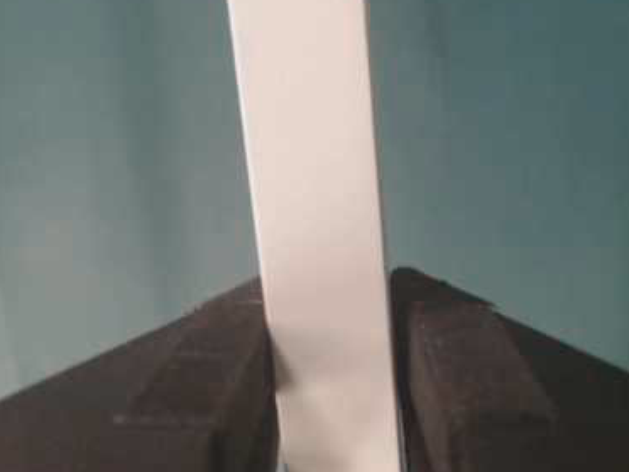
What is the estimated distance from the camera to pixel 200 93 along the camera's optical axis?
47.5 centimetres

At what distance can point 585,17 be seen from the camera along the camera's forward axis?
44.9 cm

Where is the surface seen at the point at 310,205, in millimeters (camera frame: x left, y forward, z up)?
(0, 127, 4)

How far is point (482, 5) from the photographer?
0.45 metres

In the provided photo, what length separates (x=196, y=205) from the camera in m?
0.49

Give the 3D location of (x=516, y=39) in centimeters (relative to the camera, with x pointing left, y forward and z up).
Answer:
(-8.4, 45.5, 8.2)

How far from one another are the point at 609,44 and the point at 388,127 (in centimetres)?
9.8

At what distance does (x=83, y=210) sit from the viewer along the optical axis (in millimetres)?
497

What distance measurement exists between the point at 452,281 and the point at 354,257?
366mm

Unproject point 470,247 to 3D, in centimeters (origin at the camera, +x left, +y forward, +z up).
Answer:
(-6.9, 48.4, -0.5)

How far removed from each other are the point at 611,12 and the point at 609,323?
0.447 feet

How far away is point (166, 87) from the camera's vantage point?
475 millimetres

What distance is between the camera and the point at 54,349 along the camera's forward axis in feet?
1.71

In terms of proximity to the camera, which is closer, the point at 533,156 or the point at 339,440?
the point at 339,440

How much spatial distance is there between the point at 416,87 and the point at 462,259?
8.0 centimetres

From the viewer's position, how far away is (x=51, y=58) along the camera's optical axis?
0.47 metres

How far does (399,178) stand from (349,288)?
352 millimetres

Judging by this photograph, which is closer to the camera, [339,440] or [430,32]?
[339,440]

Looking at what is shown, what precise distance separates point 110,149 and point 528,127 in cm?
18.2

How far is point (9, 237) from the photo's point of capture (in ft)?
1.66
